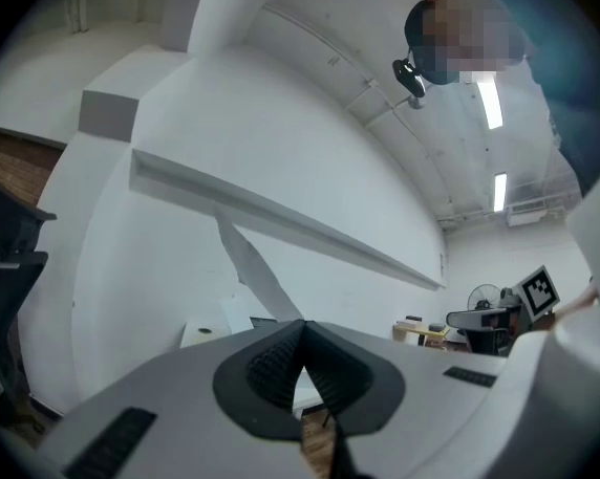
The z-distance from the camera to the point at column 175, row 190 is 27.7 in.
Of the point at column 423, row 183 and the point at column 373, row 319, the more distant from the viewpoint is the point at column 423, row 183.
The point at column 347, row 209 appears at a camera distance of 46.8 in.
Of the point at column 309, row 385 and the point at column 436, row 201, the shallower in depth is the point at column 309, row 385.
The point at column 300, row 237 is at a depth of 42.9 in.
